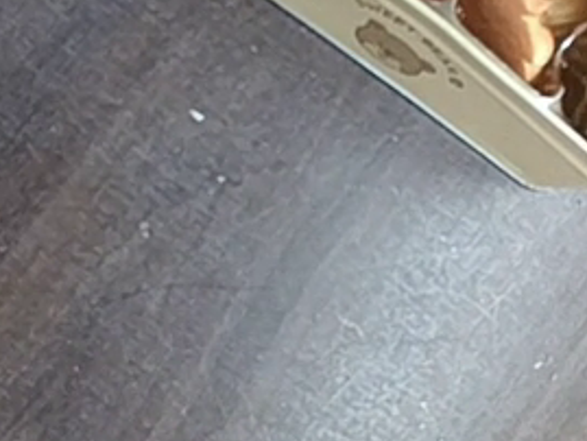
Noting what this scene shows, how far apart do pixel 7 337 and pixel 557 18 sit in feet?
0.647

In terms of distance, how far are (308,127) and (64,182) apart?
0.080m

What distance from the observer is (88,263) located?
0.727 feet

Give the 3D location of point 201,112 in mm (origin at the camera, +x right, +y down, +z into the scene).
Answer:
(-29, -34, 229)

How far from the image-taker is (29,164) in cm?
21.6

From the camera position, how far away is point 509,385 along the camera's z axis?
0.856 ft

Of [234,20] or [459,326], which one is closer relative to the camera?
[234,20]

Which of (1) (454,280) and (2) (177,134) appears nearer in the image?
(2) (177,134)

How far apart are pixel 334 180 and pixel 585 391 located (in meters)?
0.134

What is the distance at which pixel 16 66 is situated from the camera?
21.3 centimetres

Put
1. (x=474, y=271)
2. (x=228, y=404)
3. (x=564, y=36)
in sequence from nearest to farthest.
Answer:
1. (x=564, y=36)
2. (x=228, y=404)
3. (x=474, y=271)

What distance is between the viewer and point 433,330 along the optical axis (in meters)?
0.252

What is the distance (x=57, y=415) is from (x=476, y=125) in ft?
0.539

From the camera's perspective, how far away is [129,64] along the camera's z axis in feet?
0.729

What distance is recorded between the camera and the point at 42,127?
216 mm

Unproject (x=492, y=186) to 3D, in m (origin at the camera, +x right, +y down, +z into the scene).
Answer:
(0.071, -0.012, 0.255)

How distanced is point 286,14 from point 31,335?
0.132 metres

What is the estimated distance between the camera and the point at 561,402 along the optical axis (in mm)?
267

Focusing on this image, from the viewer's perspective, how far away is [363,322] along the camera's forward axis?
24.5 cm

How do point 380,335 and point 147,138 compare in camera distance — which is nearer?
point 147,138

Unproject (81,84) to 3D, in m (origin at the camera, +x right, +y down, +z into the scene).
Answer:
(-0.066, -0.042, 0.219)

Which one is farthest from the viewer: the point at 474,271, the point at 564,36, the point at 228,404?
the point at 474,271

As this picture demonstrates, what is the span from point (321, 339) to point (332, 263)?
0.084ft
